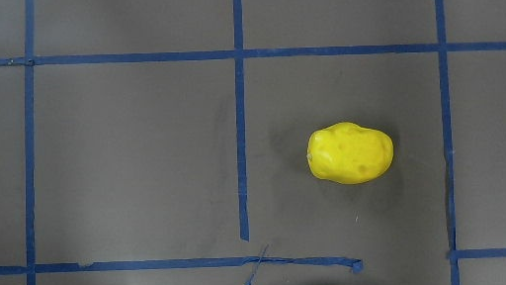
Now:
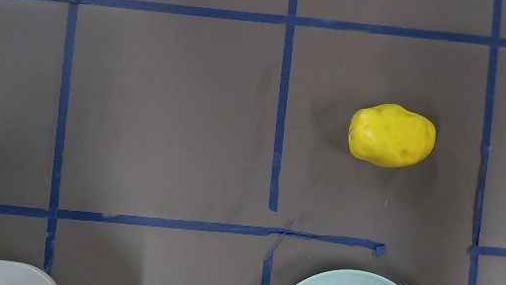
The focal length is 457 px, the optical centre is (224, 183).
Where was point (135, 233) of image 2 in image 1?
[113, 278]
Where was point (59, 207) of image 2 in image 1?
[36, 262]
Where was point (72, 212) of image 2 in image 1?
[49, 265]
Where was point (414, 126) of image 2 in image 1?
[368, 141]
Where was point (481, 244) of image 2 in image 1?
[459, 248]
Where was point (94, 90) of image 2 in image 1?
[58, 145]
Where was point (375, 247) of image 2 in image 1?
[351, 264]
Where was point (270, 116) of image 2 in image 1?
[230, 148]
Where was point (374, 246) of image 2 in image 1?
[350, 263]
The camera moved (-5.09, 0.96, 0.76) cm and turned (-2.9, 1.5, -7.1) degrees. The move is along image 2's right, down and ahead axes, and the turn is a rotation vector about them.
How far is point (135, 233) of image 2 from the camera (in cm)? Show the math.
Same point in image 1: (113, 278)
Lens distortion: small
Corrected for the turn = (113, 278) rotated by (2.9, -1.5, 7.1) degrees = (92, 240)
Disparity in x = 92 - 135 = -43 px
Pixels from centre = 92 - 224 = -132 px
Depth = (focal length * move right - pixels from centre * move ahead) / disparity = (457 * (-5.09) - (-132) * 0.76) / (-43) = (-2326.13 - (-100.32)) / (-43) = -2225.81 / (-43) = 51.8 cm
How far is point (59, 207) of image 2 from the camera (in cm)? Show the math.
Same point in image 1: (36, 262)
Lens distortion: small
Corrected for the turn = (36, 262) rotated by (2.9, -1.5, 7.1) degrees = (16, 215)
Disparity in x = 16 - 59 = -43 px
Pixels from centre = 16 - 224 = -208 px
Depth = (focal length * move right - pixels from centre * move ahead) / disparity = (457 * (-5.09) - (-208) * 0.76) / (-43) = (-2326.13 - (-158.08)) / (-43) = -2168.05 / (-43) = 50.4 cm
